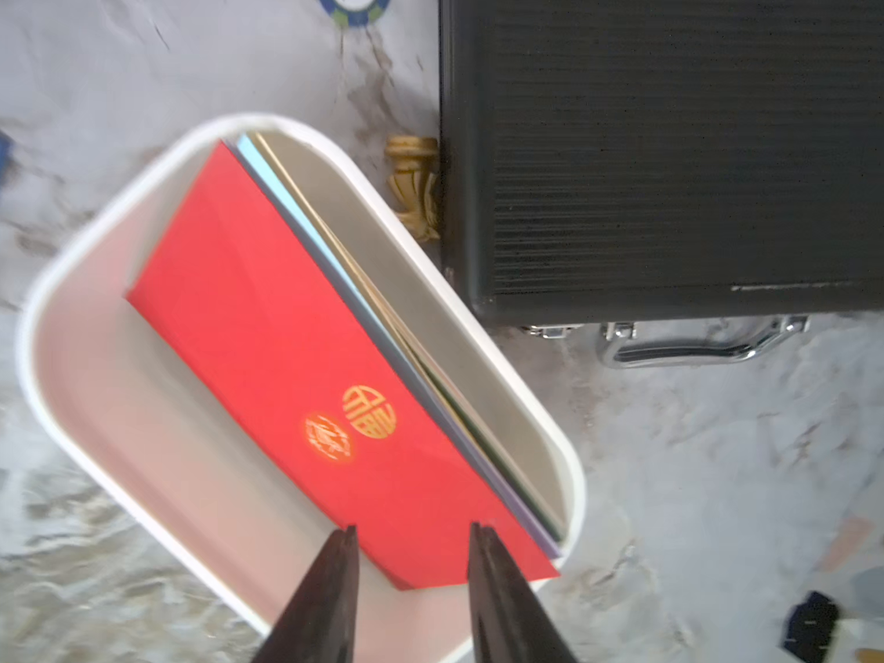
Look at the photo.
<question>fingers -> the black ribbed case at column 710, row 160: lateral, vertical, depth? Roughly is fine.</question>
<answer>128 millimeters to the right, then 72 millimeters up, then 121 millimeters forward</answer>
<question>In 3D, how far are the fingertips from the metal handle at column 696, row 347? Roughly is fine.</question>
<answer>241 millimeters</answer>
